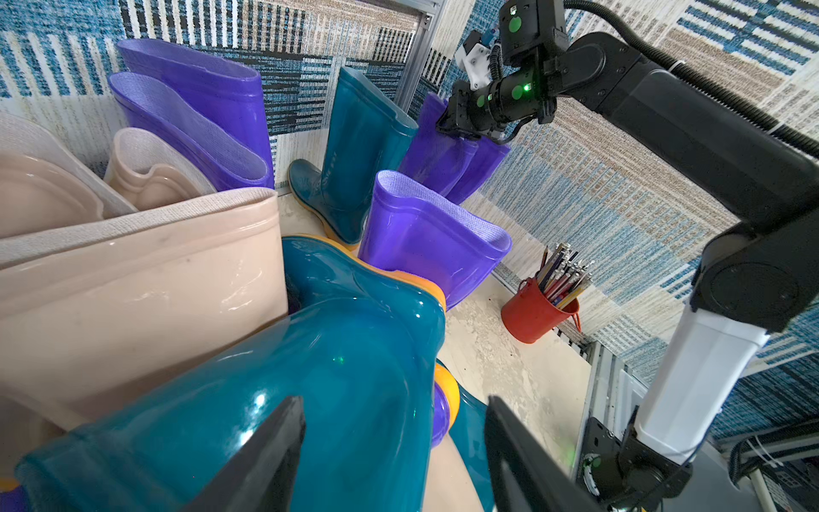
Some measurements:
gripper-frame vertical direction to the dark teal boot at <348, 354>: down
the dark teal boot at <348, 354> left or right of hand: left
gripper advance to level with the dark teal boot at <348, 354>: 8.4 centimetres
